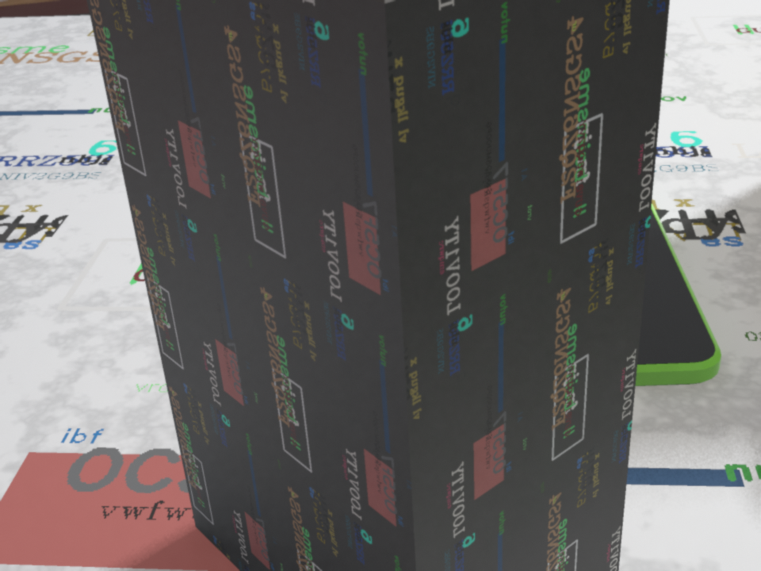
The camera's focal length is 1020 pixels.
Range to the surface at (576, 512), in centimeters? Digits only.

22.2

At what distance from the camera does the surface at (701, 335) appear, in centimeters? Digits only.

33.2

How much more depth does the surface at (506, 523) have than the surface at (512, 278), in centimeters? Digits only.

2.9

Which is the closer of the two, the surface at (111, 78) or the surface at (315, 284)?

surface at (315, 284)

From this vantage point, how far off is the surface at (249, 233), in centimeters? Digits only.

18.9

how far is the surface at (111, 78) from the surface at (576, 512) in real life
(Unit: centimeters) Digits only.

13.5

How far is it from the surface at (315, 284) over to the surface at (512, 278), in centimeters? Digits only.

3.4

